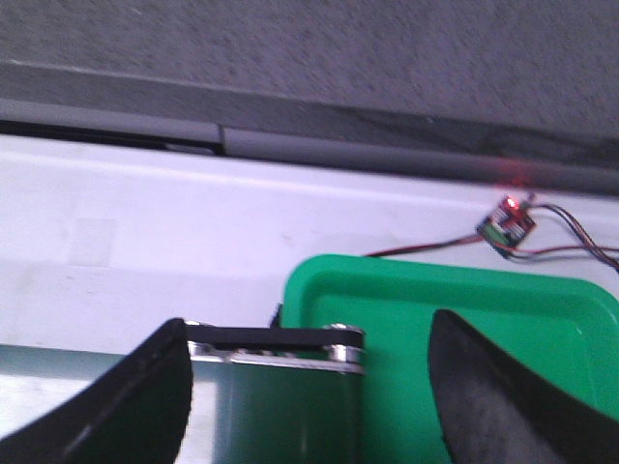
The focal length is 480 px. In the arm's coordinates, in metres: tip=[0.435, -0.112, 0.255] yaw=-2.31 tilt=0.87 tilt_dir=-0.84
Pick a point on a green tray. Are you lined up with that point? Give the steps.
Green tray: at (513, 314)
Where the gripper would land if it went straight down: (286, 427)
Gap right in the picture ≈ 0.180 m
Gap up in the picture ≈ 0.087 m
Picture right, in the arm's axes = (cos(yaw), sin(yaw)) = (cos(-2.31), sin(-2.31)) = (-0.674, -0.739)
Picture up, in the arm's axes = (-sin(yaw), cos(yaw)) = (0.739, -0.674)
Move = gap right · picture right + gap up · picture up = 0.180 · (-0.674, -0.739) + 0.087 · (0.739, -0.674) = (-0.057, -0.192) m
New position = tip + move = (0.435, -0.112) + (-0.057, -0.192) = (0.378, -0.304) m
Distance to move = √((-0.057)² + (-0.192)²) = 0.200 m
Lined up (within 0.02 m)? 0.200 ≥ 0.02, so no
